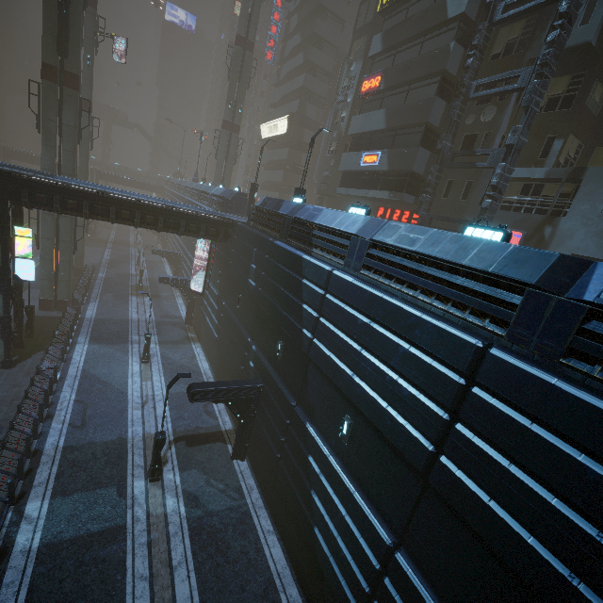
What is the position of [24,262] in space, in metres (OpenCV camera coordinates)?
(-16.15, -2.28, 17.55)

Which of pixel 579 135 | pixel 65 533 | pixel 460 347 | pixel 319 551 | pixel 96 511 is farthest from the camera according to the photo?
pixel 579 135

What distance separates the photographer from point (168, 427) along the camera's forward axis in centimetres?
1772

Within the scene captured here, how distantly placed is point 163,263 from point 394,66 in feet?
143

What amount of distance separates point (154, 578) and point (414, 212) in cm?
2324

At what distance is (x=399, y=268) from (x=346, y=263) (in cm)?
236

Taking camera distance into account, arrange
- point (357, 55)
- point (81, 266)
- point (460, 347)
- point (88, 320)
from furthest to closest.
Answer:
point (81, 266) > point (357, 55) > point (88, 320) > point (460, 347)

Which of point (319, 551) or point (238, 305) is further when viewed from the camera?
point (238, 305)

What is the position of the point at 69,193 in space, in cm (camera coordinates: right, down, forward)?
(-1300, -604, 1688)

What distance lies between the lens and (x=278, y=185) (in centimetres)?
4653

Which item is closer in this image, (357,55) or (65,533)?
(65,533)

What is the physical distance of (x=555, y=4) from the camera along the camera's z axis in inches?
653

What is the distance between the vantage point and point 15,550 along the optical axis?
35.0ft

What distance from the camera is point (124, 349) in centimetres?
2428

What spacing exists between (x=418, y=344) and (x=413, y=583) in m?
5.81

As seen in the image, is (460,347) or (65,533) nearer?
(460,347)

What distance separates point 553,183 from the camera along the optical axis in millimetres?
16844

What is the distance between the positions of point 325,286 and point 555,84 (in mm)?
19494

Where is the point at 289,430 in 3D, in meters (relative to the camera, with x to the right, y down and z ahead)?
(-0.50, 5.51, 12.92)

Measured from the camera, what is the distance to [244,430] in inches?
639

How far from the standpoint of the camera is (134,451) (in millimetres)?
15625

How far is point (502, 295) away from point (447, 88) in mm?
20006

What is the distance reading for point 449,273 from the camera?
769 cm
